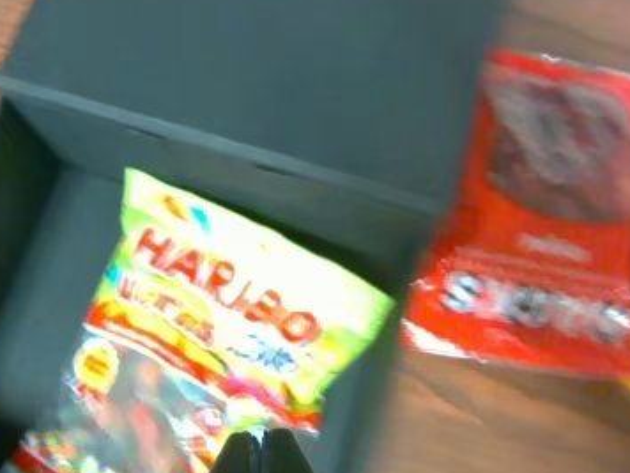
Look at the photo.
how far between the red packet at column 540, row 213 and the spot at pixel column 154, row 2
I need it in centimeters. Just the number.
20.5
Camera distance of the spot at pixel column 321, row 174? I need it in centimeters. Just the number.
23.6
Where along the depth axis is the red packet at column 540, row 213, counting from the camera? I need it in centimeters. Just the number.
28.9
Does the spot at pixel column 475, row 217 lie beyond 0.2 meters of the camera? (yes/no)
yes
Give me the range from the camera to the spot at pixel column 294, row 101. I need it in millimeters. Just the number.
244
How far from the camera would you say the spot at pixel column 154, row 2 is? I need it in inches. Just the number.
10.0
